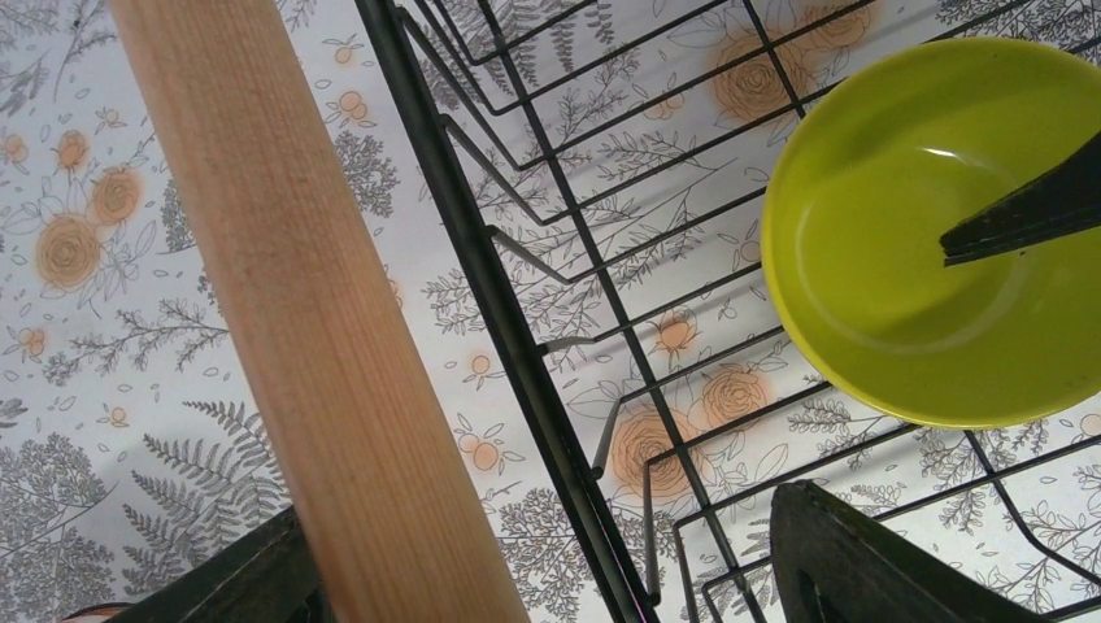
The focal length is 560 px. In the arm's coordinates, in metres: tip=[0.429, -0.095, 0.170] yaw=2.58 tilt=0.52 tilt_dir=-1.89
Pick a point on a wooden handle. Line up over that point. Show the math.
Wooden handle: pixel (403, 545)
Spot straight below the gripper: (563, 513)
Error right in the picture ~ -0.013 m
Error up in the picture ~ 0.006 m, ignoring height (the point only appears below the landing spot because of the viewpoint)
Picture right, in the arm's axes = (cos(yaw), sin(yaw)) = (cos(2.58), sin(2.58)) = (-0.846, 0.533)
Picture up, in the arm's axes = (-sin(yaw), cos(yaw)) = (-0.533, -0.846)
Move = error right * picture right + error up * picture up = -0.013 * (-0.846, 0.533) + 0.006 * (-0.533, -0.846) = (0.008, -0.012) m
New position = tip + move = (0.429, -0.095) + (0.008, -0.012) = (0.437, -0.107) m
Length of the move = sqrt(0.008**2 + (-0.012)**2) = 0.014 m
Lined up already (within 0.02 m)? 0.014 < 0.02, so yes
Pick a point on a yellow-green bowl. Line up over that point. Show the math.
Yellow-green bowl: pixel (961, 344)
Spot straight below the gripper: (563, 513)
Error right in the picture ~ 0.124 m
Error up in the picture ~ 0.027 m
Picture right, in the arm's axes = (cos(yaw), sin(yaw)) = (cos(2.58), sin(2.58)) = (-0.846, 0.533)
Picture up, in the arm's axes = (-sin(yaw), cos(yaw)) = (-0.533, -0.846)
Move = error right * picture right + error up * picture up = 0.124 * (-0.846, 0.533) + 0.027 * (-0.533, -0.846) = (-0.119, 0.043) m
New position = tip + move = (0.429, -0.095) + (-0.119, 0.043) = (0.310, -0.052) m
Length of the move = sqrt((-0.119)**2 + 0.043**2) = 0.127 m
Lined up already (within 0.02 m)? 0.127 >= 0.02, so no
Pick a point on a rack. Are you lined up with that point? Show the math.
Rack: pixel (475, 42)
Spot straight below the gripper: (563, 513)
Error right in the picture ~ -0.061 m
Error up in the picture ~ 0.176 m
Picture right, in the arm's axes = (cos(yaw), sin(yaw)) = (cos(2.58), sin(2.58)) = (-0.846, 0.533)
Picture up, in the arm's axes = (-sin(yaw), cos(yaw)) = (-0.533, -0.846)
Move = error right * picture right + error up * picture up = -0.061 * (-0.846, 0.533) + 0.176 * (-0.533, -0.846) = (-0.042, -0.181) m
New position = tip + move = (0.429, -0.095) + (-0.042, -0.181) = (0.387, -0.276) m
Length of the move = sqrt((-0.042)**2 + (-0.181)**2) = 0.186 m
Lined up (within 0.02 m)? 0.186 >= 0.02, so no
